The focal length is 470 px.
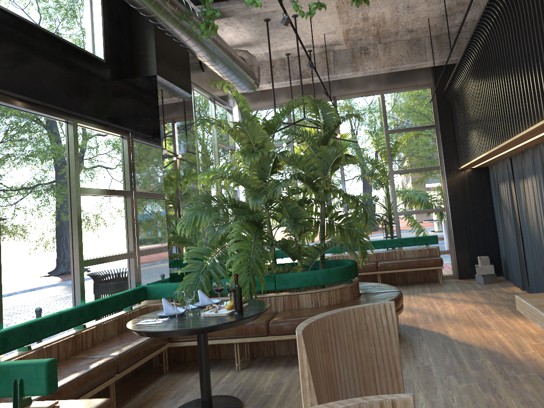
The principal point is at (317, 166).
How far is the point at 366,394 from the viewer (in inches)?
58.8

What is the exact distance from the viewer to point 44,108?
165 inches

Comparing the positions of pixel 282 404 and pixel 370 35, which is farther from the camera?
pixel 370 35

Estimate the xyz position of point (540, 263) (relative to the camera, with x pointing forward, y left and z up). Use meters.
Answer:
(6.19, -2.94, -1.28)

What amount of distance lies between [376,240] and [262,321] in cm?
497

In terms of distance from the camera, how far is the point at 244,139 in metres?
5.99

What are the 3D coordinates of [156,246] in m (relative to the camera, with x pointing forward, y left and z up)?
(5.41, 1.84, -0.92)

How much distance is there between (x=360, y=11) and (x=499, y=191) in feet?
12.4

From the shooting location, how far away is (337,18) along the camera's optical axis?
7.36m

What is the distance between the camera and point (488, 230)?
8.72 metres

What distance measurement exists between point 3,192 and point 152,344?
183 centimetres

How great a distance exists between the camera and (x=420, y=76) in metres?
9.30

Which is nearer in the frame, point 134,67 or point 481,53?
point 134,67

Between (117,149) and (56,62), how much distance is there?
133 centimetres

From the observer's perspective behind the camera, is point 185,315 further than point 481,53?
No

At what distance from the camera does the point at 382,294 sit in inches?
210

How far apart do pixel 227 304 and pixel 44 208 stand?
6.08 feet

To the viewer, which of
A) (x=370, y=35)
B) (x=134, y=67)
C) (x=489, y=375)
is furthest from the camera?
(x=370, y=35)

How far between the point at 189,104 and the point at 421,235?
508 cm

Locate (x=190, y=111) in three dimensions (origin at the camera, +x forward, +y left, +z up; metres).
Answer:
(6.49, 1.74, 0.76)

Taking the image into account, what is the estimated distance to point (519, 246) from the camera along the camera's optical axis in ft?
23.6

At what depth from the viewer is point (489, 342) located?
186 inches

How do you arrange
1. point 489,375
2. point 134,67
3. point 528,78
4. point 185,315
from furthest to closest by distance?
point 134,67, point 528,78, point 489,375, point 185,315
